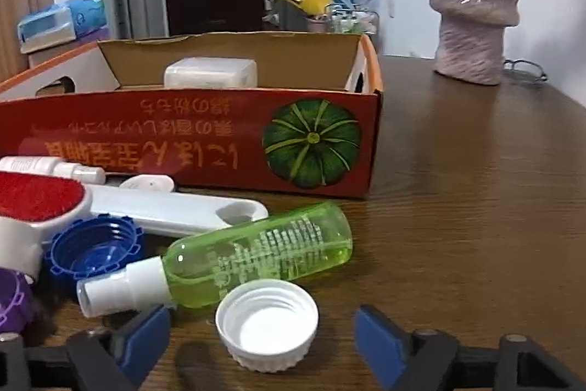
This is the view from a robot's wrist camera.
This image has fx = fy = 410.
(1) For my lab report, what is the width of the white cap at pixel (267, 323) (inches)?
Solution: 1.6 in or so.
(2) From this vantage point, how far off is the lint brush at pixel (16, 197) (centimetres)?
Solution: Around 22.5 cm.
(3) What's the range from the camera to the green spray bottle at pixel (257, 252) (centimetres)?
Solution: I'd estimate 18.2 cm.
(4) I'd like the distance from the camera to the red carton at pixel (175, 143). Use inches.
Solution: Somewhere near 10.4 in.
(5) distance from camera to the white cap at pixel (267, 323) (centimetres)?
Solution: Looks like 16.5 cm.
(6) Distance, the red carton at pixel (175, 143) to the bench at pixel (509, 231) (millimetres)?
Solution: It's about 227 mm.
